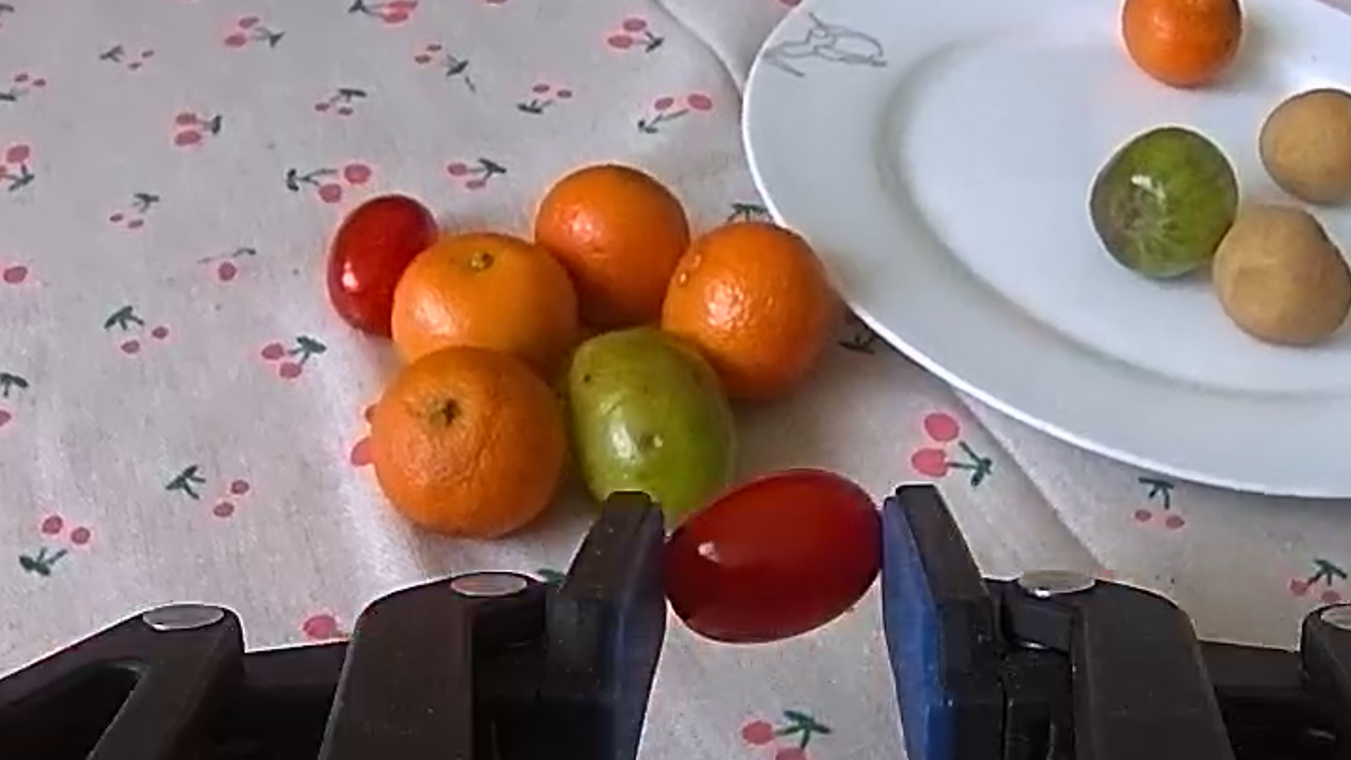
(1) One person says the green fruit at pixel [1163, 204] is left of the orange fruit at pixel [463, 433] in the camera view; another says right. Which word did the mistaken person use: left or right?
Solution: left
(2) After spinning the image a half circle, would the white plate at pixel [934, 111] lie right or left of centre?
Solution: left
(3) If the green fruit at pixel [1163, 204] were slid straight toward the red cherry tomato at pixel [778, 552], would it move left or right across the image?
Solution: left
(4) Which side of the orange fruit at pixel [463, 433], left or right as the camera sees it, would you poke so that it slides farther from the red cherry tomato at pixel [778, 552]?
Solution: right
